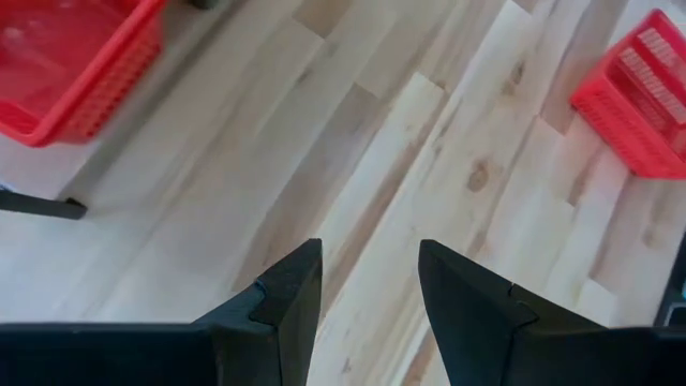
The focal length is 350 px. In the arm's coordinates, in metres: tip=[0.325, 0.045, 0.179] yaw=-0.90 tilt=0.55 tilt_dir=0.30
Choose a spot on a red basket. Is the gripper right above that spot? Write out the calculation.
Red basket: pixel (79, 44)
Going straight down, the gripper lands at: (308, 255)
Gap right in the picture ≈ -0.169 m
Gap up in the picture ≈ 0.147 m
Picture right, in the arm's axes = (cos(yaw), sin(yaw)) = (cos(-0.90), sin(-0.90)) = (0.622, -0.783)
Picture up, in the arm's axes = (-sin(yaw), cos(yaw)) = (0.783, 0.622)
Move = gap right × picture right + gap up × picture up = -0.169 × (0.622, -0.783) + 0.147 × (0.783, 0.622) = (0.010, 0.224) m
Target = tip + move = (0.325, 0.045) + (0.010, 0.224) = (0.335, 0.269) m
Length of the move = √(0.010² + 0.224²) = 0.224 m
Lined up (within 0.02 m)? 0.224 ≥ 0.02, so no
